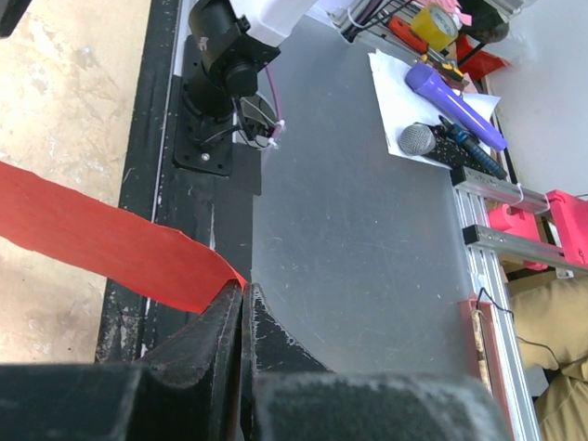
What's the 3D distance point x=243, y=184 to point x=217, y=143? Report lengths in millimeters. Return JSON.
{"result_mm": 58}
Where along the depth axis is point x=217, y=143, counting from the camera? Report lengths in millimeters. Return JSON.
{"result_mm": 478}
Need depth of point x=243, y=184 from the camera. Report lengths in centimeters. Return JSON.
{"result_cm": 48.6}
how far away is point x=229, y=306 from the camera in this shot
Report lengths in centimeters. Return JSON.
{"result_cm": 11.0}
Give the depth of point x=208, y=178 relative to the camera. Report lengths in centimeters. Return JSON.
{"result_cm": 46.2}
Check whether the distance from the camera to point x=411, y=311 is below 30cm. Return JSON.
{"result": false}
